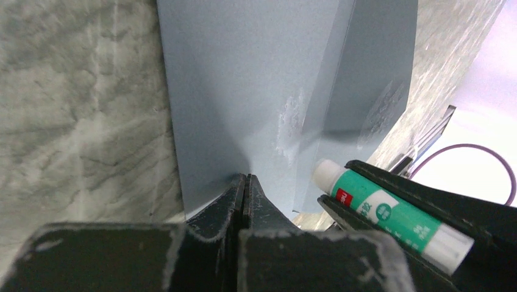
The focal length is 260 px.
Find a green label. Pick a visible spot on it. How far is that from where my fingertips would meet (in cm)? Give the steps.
Where the fingertips would meet: pixel (247, 178), depth: about 14.9 cm
Green label: pixel (408, 223), depth: about 11.4 cm
Forward = object depth - fingertip depth = 11.4 - 14.9 = -3.5 cm
Right of the fingertips: about 7.2 cm
Down from the fingertips: about 1.6 cm
Total distance = sqrt(forward^2 + right^2 + down^2) = sqrt((-3.5)^2 + 7.2^2 + 1.6^2) = 8.2 cm
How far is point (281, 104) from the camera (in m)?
0.143
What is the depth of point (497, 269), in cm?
11.7
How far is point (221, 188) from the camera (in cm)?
14.4
